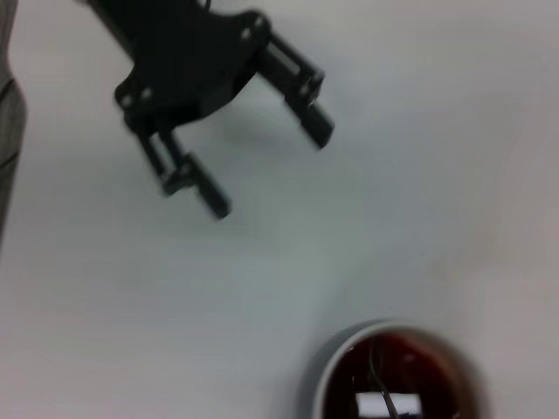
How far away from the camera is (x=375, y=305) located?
12.79 inches

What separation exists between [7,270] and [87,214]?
58mm

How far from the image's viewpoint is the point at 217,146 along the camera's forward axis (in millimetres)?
361

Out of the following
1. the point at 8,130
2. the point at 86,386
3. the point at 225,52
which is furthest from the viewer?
the point at 8,130

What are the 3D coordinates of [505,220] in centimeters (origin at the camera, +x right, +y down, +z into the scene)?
(14.2, 0.6, 34.3)

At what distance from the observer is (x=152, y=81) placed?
0.23 meters

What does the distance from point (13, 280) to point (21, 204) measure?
0.165ft

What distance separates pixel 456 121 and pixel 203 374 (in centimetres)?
23.5

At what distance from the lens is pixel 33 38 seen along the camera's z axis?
15.37 inches

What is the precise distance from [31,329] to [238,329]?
0.12 meters

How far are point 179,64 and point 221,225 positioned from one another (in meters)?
0.14

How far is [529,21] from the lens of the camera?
393 millimetres

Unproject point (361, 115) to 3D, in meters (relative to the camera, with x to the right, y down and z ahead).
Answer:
(0.053, -0.066, 0.368)

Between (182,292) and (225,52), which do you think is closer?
(225,52)

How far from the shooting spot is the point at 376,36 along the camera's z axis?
39.0 centimetres

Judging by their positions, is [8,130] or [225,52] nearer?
[225,52]

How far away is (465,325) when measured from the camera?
1.055 ft

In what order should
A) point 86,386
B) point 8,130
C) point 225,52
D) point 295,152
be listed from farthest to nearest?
point 8,130 > point 295,152 > point 86,386 > point 225,52

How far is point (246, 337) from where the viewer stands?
319 millimetres

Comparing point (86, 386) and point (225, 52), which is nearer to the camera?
point (225, 52)

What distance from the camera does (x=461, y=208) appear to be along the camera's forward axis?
1.135 feet

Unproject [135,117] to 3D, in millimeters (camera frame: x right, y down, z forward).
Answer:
(-63, -39, 222)

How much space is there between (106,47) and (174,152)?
7.91 inches
